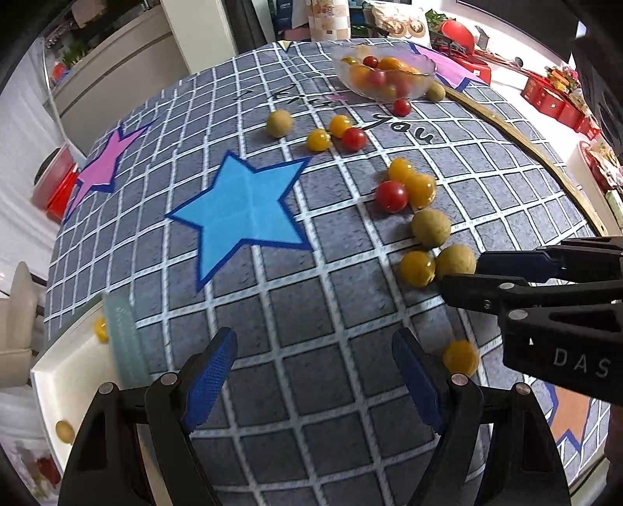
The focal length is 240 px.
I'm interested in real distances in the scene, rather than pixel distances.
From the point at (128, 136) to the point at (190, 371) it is 43cm.
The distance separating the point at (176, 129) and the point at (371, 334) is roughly 34cm.
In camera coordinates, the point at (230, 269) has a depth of 16cm.
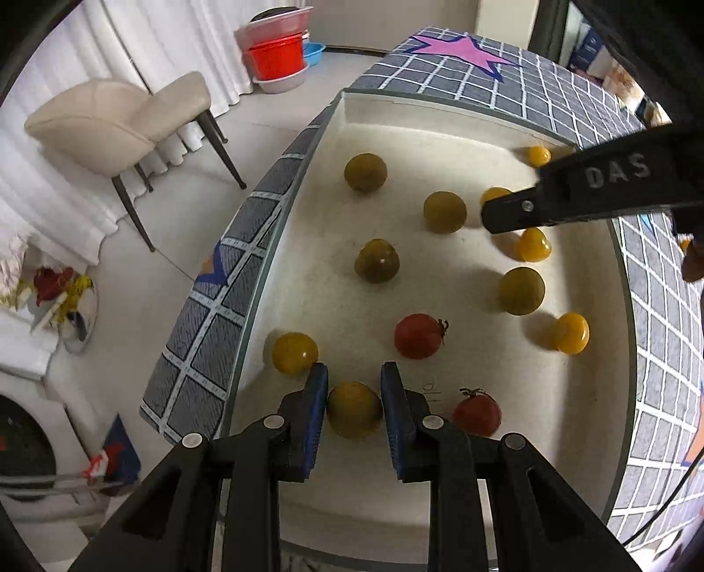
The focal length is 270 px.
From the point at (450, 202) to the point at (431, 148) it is 8cm.
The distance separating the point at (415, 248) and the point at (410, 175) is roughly 6cm.
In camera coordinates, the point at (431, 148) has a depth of 18cm.
